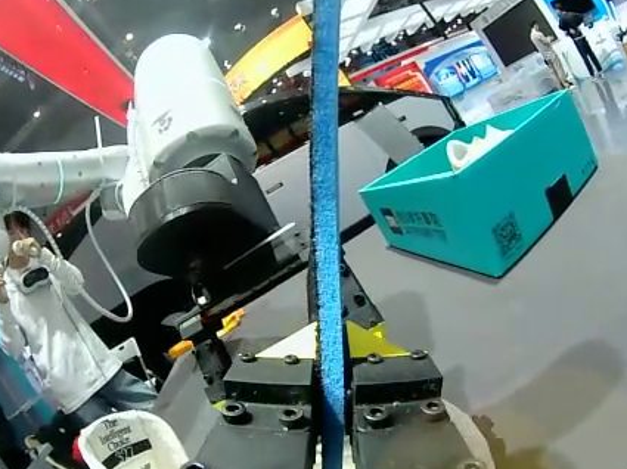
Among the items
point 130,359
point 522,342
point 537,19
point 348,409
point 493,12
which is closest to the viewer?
point 348,409

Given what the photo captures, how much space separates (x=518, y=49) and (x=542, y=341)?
7.622 meters

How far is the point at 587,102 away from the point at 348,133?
4276 millimetres

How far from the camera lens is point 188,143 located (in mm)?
209

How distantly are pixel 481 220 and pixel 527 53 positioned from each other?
7350 millimetres

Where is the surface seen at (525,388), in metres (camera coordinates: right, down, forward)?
(0.158, 0.121, 0.176)

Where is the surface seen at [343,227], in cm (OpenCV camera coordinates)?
(24.8, -5.5, 262.4)

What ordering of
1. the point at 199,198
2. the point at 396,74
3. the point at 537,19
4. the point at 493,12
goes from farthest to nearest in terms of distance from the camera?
the point at 396,74 → the point at 493,12 → the point at 537,19 → the point at 199,198

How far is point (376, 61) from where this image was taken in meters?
6.966

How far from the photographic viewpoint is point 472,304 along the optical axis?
0.318 metres

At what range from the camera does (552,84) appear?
4047 millimetres

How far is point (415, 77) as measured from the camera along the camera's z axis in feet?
22.363

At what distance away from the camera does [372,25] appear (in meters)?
6.673

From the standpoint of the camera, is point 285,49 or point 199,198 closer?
point 199,198

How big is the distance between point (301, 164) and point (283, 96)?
62.1 cm

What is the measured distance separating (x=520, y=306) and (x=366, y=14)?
27.598 feet

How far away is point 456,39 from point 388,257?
8.700 metres

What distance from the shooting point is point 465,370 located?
0.238m

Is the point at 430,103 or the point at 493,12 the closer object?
the point at 430,103

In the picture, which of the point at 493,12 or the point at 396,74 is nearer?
the point at 493,12

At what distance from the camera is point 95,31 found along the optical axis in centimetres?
389.3

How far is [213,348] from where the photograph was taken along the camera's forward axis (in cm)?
20.2

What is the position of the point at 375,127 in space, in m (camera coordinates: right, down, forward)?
(0.173, -0.298, 0.827)
